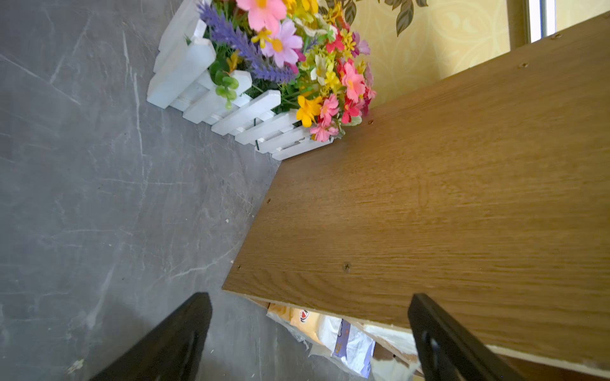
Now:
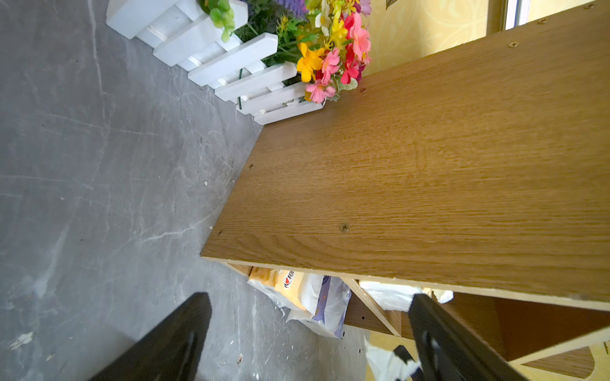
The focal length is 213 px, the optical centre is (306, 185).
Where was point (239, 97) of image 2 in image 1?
[256, 140]
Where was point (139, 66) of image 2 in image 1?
[171, 129]
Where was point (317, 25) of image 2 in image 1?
[313, 77]
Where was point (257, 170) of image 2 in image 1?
[273, 205]
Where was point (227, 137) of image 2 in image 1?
[246, 177]
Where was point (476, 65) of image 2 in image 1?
[483, 90]
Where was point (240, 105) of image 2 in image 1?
[258, 147]
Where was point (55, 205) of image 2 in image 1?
[105, 251]
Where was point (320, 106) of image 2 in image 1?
[330, 141]
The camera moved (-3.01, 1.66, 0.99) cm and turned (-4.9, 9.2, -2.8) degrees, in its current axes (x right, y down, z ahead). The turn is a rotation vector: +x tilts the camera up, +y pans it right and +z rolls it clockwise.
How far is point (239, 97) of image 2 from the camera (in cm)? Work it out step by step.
In image 1: (256, 140)
Lens distortion: small
Without the rotation = (256, 140) rotated by (4.9, -9.2, 2.8) degrees = (219, 114)
Parallax in x = 219 - 239 = -20 px
Pixels from centre = 219 - 306 = -87 px
Depth = (focal length * move right - pixels from centre * move ahead) / parallax = (213 * (-3.01) - (-87) * 0.99) / (-20) = (-641.13 - (-86.13)) / (-20) = -555 / (-20) = 27.8 cm
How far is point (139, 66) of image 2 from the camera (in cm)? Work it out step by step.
In image 1: (171, 129)
Lens distortion: small, but non-square pixels can throw off triangulation
Estimated depth ≈ 20.2 cm
